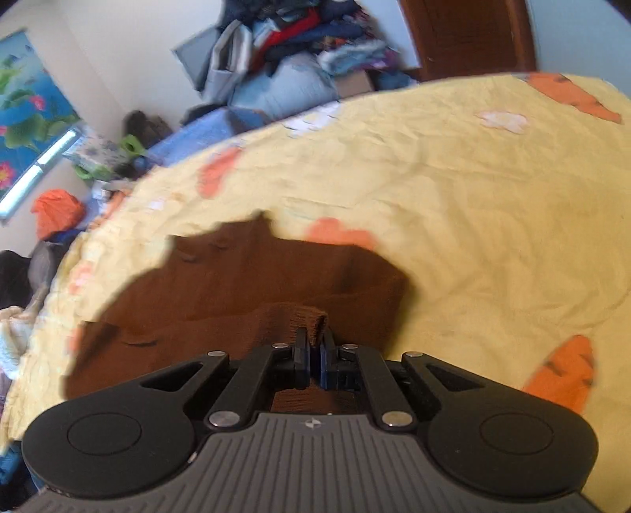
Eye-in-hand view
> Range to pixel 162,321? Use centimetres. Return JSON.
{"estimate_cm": 28.4}
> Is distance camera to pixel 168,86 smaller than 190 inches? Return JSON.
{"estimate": true}
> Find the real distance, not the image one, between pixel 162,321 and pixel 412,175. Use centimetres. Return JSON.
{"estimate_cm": 29.5}
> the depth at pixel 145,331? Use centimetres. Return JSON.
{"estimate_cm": 28.5}
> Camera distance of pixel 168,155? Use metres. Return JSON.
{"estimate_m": 0.847}
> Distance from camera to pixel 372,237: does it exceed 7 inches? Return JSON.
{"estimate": true}
